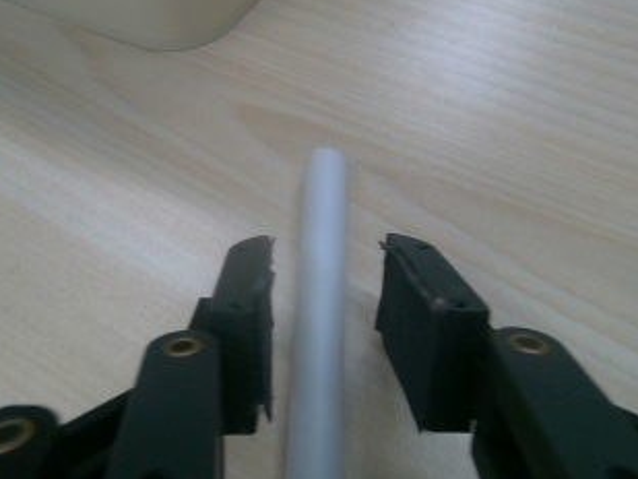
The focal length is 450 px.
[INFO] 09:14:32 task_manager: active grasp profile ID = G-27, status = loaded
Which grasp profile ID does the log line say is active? G-27
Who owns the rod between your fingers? I can't tell that from the photo.
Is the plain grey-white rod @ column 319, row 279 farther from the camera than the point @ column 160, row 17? no
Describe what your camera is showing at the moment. My two dark gripper fingers are open on either side of a plain, pale grey-white rod. The rod lies on a light surface with a wood-grain pattern. Part of a smooth beige object can be seen at the top left.
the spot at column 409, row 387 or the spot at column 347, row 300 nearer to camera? the spot at column 409, row 387
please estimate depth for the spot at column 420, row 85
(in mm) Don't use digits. one hundred sixty-one millimetres
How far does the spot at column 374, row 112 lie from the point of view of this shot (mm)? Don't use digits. one hundred fifty-five millimetres
